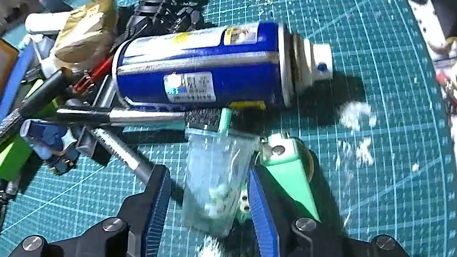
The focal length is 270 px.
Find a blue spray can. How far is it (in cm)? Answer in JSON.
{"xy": [258, 64], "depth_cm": 11.5}
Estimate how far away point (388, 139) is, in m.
0.116
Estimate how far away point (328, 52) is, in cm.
11.7
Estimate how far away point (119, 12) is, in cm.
21.7
